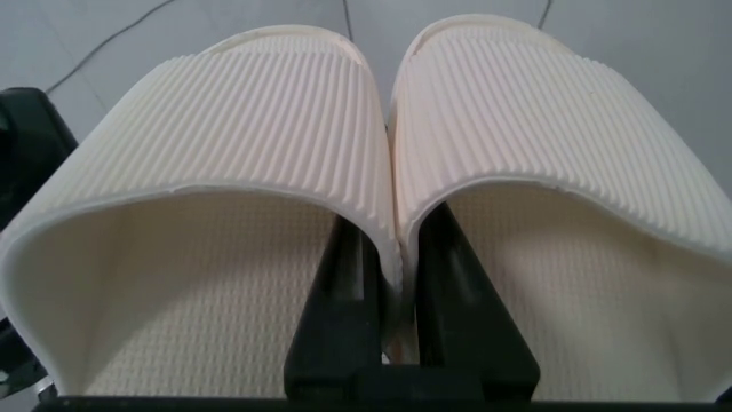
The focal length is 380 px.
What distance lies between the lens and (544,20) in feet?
1.343

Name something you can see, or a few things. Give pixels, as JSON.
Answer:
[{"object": "white slippers", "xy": [263, 126]}]

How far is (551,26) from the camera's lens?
0.406 m

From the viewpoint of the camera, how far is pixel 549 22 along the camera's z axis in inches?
16.03
